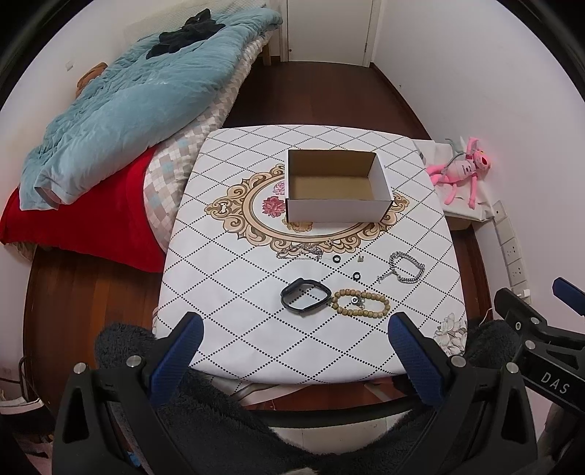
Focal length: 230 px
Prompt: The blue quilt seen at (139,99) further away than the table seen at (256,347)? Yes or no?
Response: yes

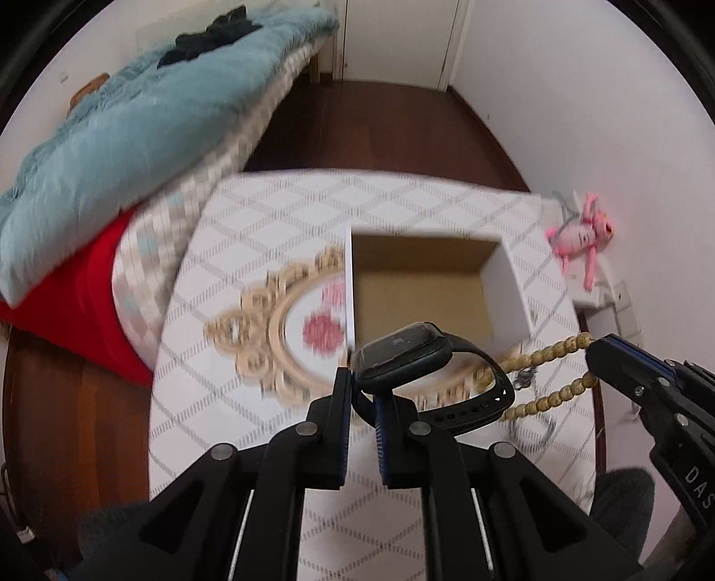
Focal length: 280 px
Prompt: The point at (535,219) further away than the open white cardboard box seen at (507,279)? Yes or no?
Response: yes

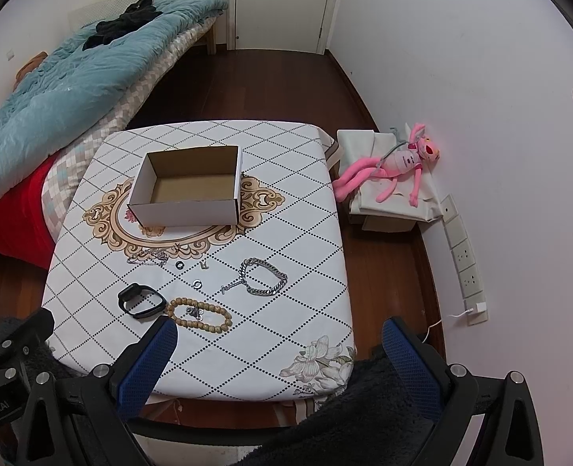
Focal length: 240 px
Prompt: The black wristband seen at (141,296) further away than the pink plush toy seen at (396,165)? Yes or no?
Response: no

